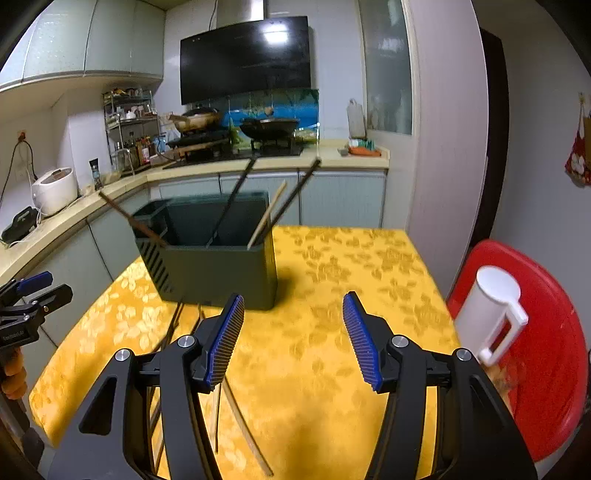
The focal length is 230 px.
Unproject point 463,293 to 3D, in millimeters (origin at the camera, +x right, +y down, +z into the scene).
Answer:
(538, 162, 559)

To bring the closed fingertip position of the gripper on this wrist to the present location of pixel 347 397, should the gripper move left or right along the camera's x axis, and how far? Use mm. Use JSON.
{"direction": "right", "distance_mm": 59}

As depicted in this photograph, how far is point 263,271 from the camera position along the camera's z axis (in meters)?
0.297

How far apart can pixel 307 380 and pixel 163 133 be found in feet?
5.847

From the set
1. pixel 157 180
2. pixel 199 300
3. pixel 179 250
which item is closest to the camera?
pixel 179 250

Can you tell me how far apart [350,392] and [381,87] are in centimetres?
118.9

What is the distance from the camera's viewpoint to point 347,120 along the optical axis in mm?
1287

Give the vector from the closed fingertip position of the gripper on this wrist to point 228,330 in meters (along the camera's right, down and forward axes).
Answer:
(-0.030, 0.002, -0.037)

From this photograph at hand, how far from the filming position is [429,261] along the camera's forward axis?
2.579ft

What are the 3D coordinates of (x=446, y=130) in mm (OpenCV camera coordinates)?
(490, -358, 543)

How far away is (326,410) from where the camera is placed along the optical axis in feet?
0.640

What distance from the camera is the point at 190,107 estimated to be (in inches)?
50.70

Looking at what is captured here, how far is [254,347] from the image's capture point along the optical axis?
276 mm

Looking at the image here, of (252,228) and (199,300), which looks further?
(199,300)

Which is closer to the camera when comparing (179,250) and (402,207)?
(179,250)

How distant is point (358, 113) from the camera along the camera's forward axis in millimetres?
1156

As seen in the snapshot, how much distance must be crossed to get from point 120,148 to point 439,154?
5.420 ft

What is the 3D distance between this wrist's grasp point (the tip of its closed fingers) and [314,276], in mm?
280

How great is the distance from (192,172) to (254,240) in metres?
0.862

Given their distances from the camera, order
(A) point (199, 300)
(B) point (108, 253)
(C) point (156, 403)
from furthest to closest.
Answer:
(B) point (108, 253), (A) point (199, 300), (C) point (156, 403)

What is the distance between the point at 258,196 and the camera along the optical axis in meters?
0.295

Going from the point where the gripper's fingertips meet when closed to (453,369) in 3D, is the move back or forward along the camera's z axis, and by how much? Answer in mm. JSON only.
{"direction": "back", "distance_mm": 72}

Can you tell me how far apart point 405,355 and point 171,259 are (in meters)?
0.316

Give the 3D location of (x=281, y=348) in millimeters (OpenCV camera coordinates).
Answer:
(-16, 139, 274)

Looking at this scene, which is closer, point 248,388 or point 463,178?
point 248,388

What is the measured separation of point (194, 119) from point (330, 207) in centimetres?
85.1

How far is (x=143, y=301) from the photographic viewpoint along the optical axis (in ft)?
1.141
